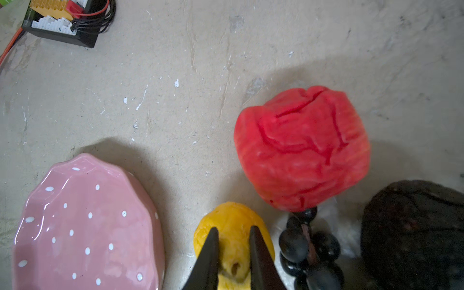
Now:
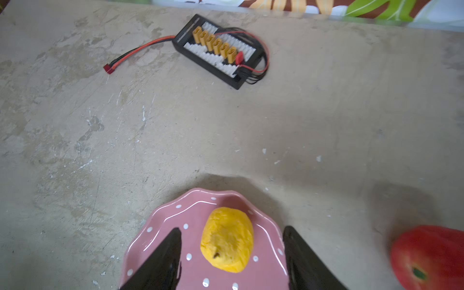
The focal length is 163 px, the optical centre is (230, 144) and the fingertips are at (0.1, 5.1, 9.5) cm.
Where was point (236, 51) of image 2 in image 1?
[66, 2]
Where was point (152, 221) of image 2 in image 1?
[27, 211]
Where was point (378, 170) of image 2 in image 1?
[240, 66]
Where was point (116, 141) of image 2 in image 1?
[9, 151]
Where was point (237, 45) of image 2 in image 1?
out of view
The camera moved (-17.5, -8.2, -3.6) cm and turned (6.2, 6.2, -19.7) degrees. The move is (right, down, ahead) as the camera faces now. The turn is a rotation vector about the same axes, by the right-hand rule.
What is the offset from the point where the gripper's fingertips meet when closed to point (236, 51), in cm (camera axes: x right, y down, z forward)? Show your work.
Match in image 1: (66, 2)
Lens distortion: small
Without the rotation = (66, 2) rotated by (-6.2, -6.2, 19.7) degrees = (104, -29)
Parallax in x = 104 - 236 = -132 px
Pixels from centre = 104 - 230 = -126 px
Depth = (focal length * move right - pixels from centre * move ahead) / parallax = (163 * (-17.5) - (-126) * (-3.6)) / (-132) = (-2852.5 - 453.6) / (-132) = -3306.1 / (-132) = 25.0 cm
Right of the camera: about 0.8 cm
Down from the camera: about -13.3 cm
Offset = (right, down, depth) - fingertips = (0.8, -13.3, 25.0) - (0.1, 5.1, 9.5) = (0.7, -18.4, 15.5) cm
Would the fingertips close on that exact spot? no
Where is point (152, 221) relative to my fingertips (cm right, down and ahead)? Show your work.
Match in image 1: (27, 211)
Lens distortion: small
Without the rotation = (27, 211) rotated by (-6.2, -6.2, 19.7) degrees = (-50, 153)
Parallax in x = -50 - 152 = -202 px
Pixels from centre = -50 - 230 = -280 px
Depth = (focal length * move right - pixels from centre * move ahead) / parallax = (163 * (-17.5) - (-280) * (-3.6)) / (-202) = (-2852.5 - 1008) / (-202) = -3860.5 / (-202) = 19.1 cm
Right of the camera: about -9.3 cm
Down from the camera: about 8.5 cm
Offset = (right, down, depth) - fingertips = (-9.3, 8.5, 19.1) - (0.1, 5.1, 9.5) = (-9.4, 3.4, 9.6) cm
Would the fingertips close on that exact spot? no
